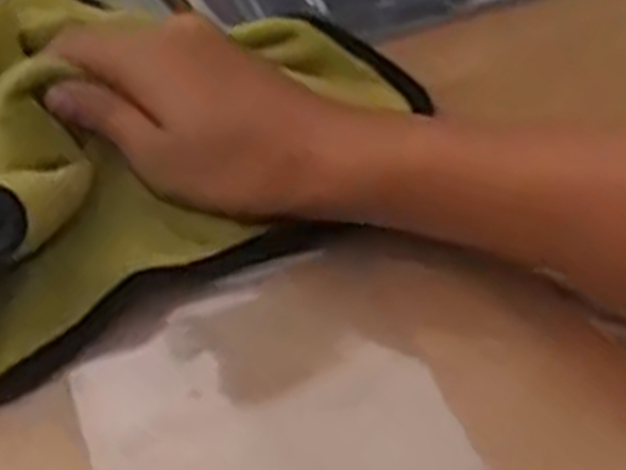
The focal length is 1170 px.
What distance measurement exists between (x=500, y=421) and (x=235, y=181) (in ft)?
0.42

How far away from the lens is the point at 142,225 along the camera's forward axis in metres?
0.44

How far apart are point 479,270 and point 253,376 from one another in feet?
0.30

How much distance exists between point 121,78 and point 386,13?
0.18 metres

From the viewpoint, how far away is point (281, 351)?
404mm

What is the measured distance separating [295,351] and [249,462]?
0.05 metres

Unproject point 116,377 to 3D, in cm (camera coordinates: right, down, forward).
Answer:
(-6.7, 4.9, 40.0)

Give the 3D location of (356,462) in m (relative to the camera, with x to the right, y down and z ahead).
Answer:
(0.014, 0.071, 0.371)

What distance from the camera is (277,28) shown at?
51.1cm

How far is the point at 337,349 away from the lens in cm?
40.2

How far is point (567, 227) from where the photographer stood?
1.260 feet

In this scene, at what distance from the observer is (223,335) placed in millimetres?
411

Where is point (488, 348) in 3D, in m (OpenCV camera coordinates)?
(0.059, 0.038, 0.404)

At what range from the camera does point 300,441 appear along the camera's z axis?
378 millimetres

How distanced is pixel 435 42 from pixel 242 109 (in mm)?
166

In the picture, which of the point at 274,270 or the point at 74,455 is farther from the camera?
the point at 274,270

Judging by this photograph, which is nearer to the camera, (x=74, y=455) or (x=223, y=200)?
(x=74, y=455)

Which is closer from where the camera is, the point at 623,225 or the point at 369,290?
the point at 623,225

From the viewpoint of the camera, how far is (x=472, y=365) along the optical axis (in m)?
0.40

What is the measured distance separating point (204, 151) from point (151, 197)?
1.38 inches

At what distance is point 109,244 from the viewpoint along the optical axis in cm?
43.6
